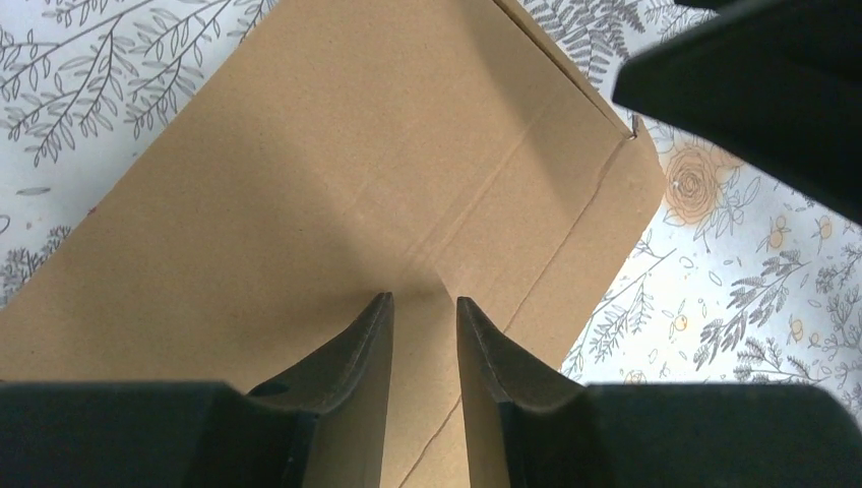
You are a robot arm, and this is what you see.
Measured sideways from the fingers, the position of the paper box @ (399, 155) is 0.9 cm left.
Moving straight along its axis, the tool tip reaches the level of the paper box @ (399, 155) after 4.1 cm.
